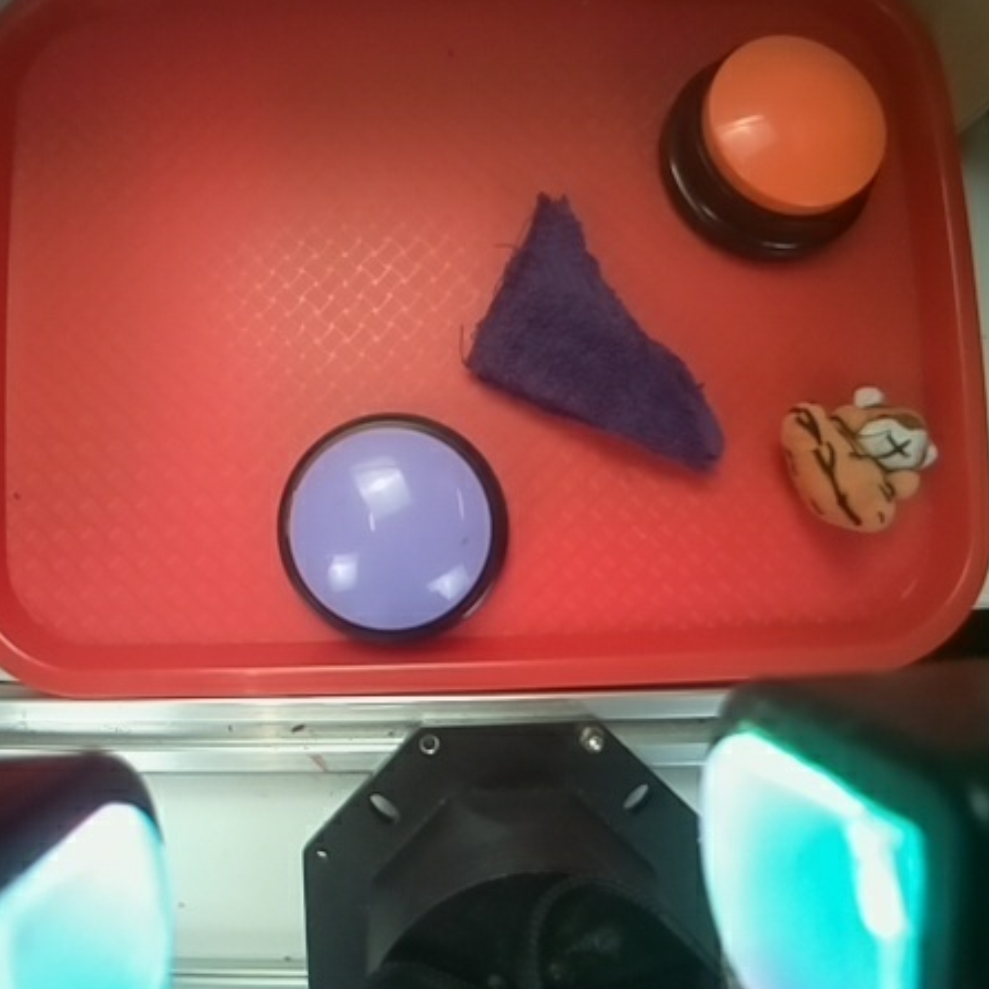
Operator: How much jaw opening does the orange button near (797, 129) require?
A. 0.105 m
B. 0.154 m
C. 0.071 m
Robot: C.
